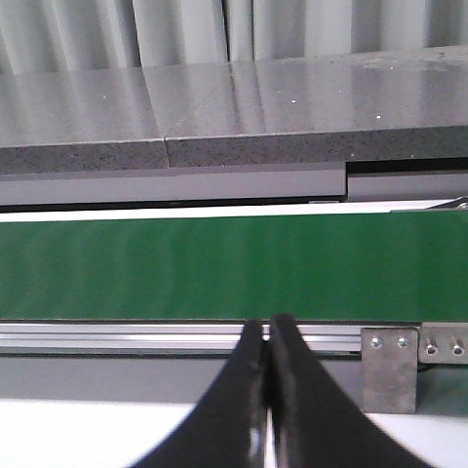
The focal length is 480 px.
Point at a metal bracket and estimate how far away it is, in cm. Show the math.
Pixel: (389, 353)
Endpoints: (362, 370), (416, 370)
Apparent size = 416 - 362 = 54 px
Physical size ~ 3.3 cm
Depth = focal length * physical size / apparent size = 480 * 3.3 / 54 = 29.3 cm
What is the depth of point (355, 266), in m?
0.35
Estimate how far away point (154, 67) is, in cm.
112.7
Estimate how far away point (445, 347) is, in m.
0.28
